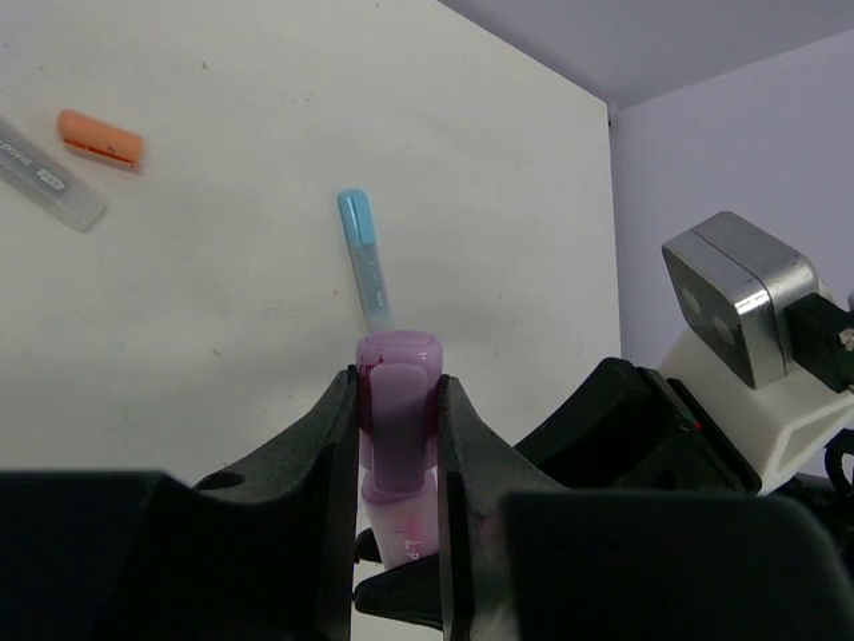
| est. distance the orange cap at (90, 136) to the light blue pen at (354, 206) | 18.5 centimetres |
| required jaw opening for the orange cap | 2.0 centimetres |
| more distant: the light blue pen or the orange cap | the light blue pen |
